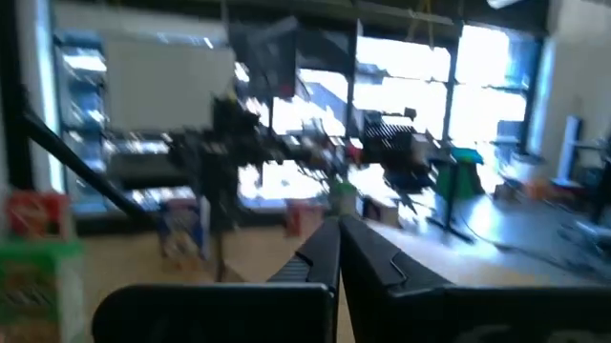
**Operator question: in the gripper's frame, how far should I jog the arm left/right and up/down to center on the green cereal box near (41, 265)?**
Left: 11.6 inches; down: 5.9 inches.

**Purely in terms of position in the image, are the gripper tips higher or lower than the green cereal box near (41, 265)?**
Higher.

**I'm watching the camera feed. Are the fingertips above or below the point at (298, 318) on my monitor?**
Above.

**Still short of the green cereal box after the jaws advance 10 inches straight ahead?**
No.

